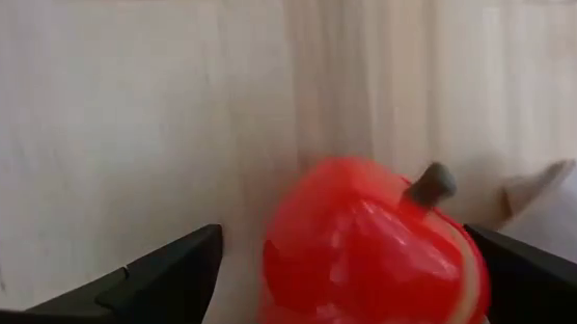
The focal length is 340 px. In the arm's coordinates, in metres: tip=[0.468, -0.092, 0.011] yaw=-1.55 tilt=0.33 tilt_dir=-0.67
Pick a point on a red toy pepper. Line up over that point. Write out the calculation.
Red toy pepper: at (374, 263)
Where the gripper would land: (347, 237)
Offset right in the picture ≈ -0.006 m (measured parallel to the ground, though from here the point appears right of the landing spot)
Offset up in the picture ≈ 0.005 m (measured parallel to the ground, though from here the point appears below the landing spot)
Picture right, in the arm's axes = (cos(yaw), sin(yaw)) = (cos(-1.55), sin(-1.55)) = (0.021, -1.000)
Picture up, in the arm's axes = (-sin(yaw), cos(yaw)) = (1.000, 0.021)
Move = offset right × picture right + offset up × picture up = -0.006 × (0.021, -1.000) + 0.005 × (1.000, 0.021) = (0.005, 0.006) m
Goal = tip + move = (0.468, -0.092) + (0.005, 0.006) = (0.473, -0.086) m
Distance to move = √(0.005² + 0.006²) = 0.008 m
Lined up before moving (within 0.02 m)? 0.008 < 0.02, so yes
